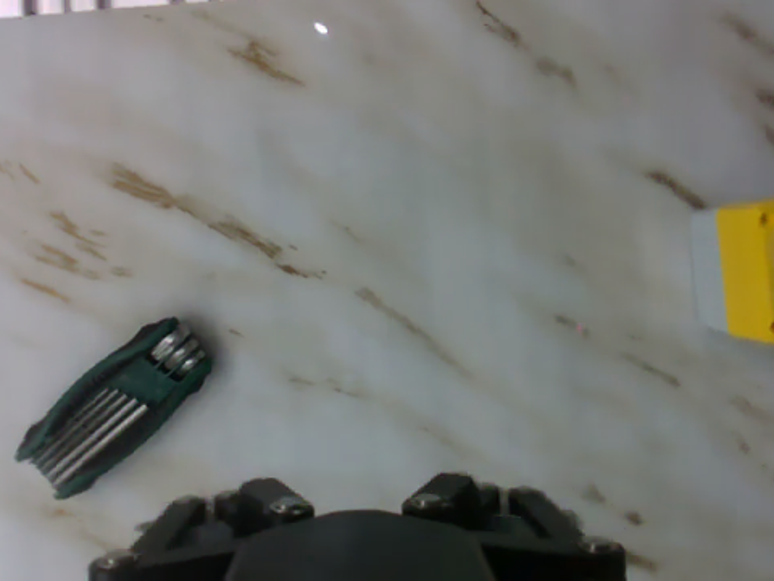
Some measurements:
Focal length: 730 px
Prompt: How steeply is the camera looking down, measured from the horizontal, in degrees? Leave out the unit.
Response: 85

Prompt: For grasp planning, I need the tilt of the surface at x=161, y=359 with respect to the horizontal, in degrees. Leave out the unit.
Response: 12

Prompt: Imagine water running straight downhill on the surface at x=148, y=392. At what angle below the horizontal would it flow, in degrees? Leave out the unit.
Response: 10

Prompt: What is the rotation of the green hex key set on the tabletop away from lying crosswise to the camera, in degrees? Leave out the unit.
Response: 43

